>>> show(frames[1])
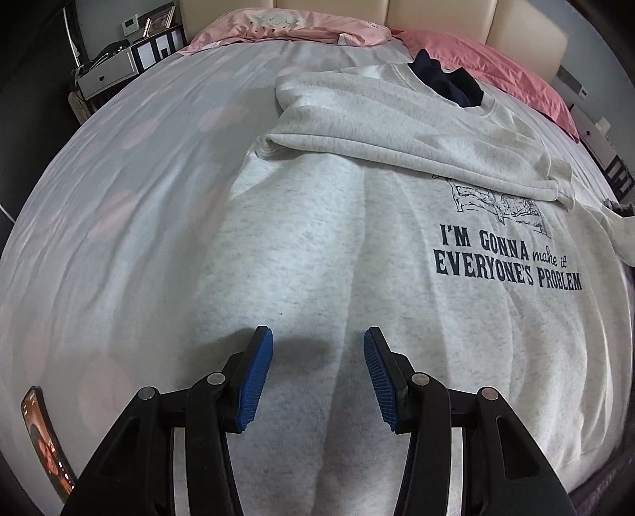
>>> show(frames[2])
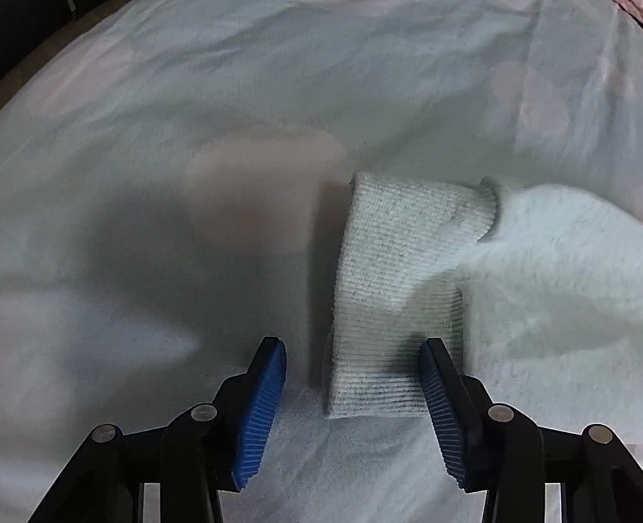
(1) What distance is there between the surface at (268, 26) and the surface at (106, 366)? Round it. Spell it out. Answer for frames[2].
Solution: Nineteen centimetres.
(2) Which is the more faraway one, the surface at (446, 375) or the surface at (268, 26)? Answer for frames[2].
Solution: The surface at (268, 26).
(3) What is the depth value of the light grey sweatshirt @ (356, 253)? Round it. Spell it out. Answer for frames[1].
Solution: Sixteen centimetres.
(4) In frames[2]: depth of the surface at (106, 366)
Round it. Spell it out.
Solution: Eleven centimetres.
